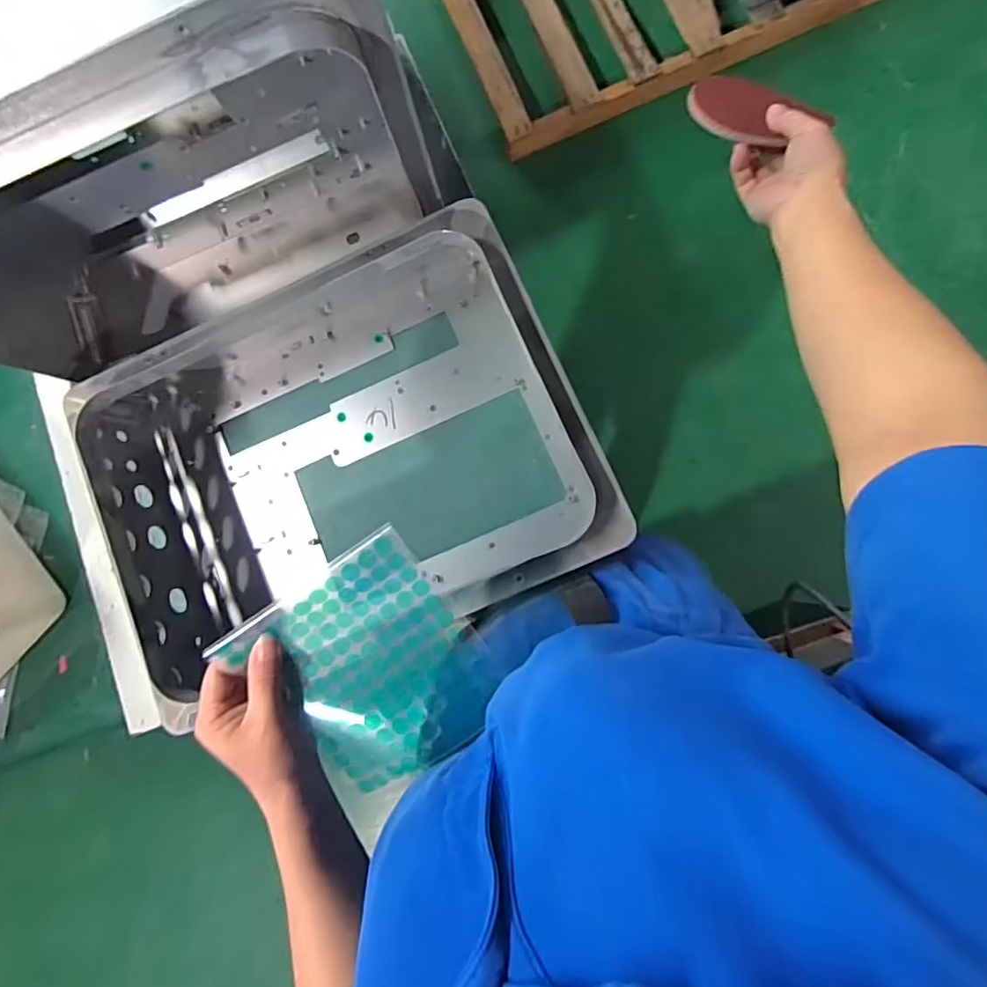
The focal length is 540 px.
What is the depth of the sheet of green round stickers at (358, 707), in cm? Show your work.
Opposite edges: (205, 651), (373, 850)
True span: about 17.0 cm
Span in the image = sqrt((373 - 205)^2 + (850 - 651)^2) = 260 px
Depth = focal length * true span / span in the image = 540 * 17.0 / 260 = 35.3 cm
